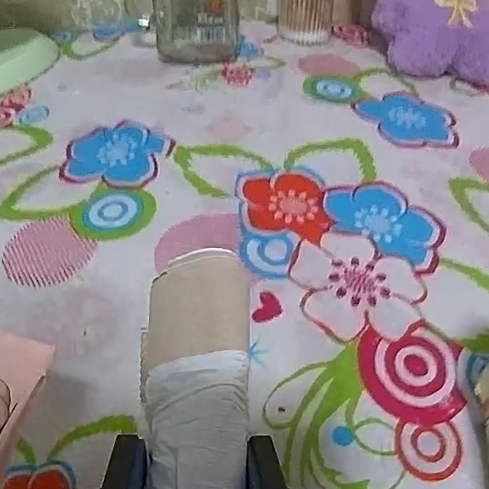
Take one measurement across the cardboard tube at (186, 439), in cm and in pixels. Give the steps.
Real size ~ 2.2 cm
Opposite edges: (145, 439), (246, 439)
Apparent size = 246 - 145 = 101 px
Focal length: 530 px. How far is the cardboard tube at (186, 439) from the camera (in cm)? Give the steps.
Depth = focal length * real size / apparent size = 530 * 2.2 / 101 = 11.5 cm
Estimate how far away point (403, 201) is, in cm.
28.8
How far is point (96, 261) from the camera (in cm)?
26.6
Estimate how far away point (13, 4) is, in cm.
50.2
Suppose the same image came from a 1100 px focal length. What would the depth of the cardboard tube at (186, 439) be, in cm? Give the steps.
Depth = focal length * real size / apparent size = 1100 * 2.2 / 101 = 24.0 cm
